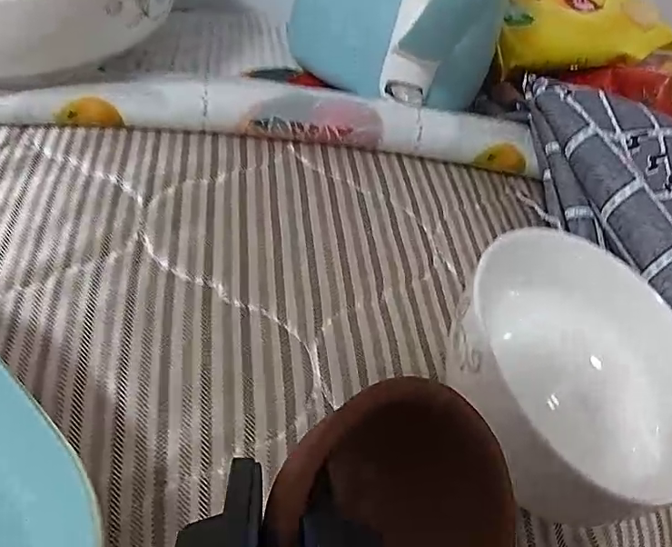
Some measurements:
What is the depth value of the brown bowl at (x=412, y=493)? (Unit: cm) Answer in a sentence. Answer: I'd estimate 12.8 cm.
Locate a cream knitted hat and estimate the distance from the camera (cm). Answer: This image doesn't seem to have a cream knitted hat in it.
I'm checking: pixel (x=102, y=467) further than 20 cm from the camera? Reply YES or NO. Answer: NO
Identify the one closer to the camera: pixel (x=574, y=81) or pixel (x=10, y=176). Tell me briefly. Answer: Closer: pixel (x=10, y=176)
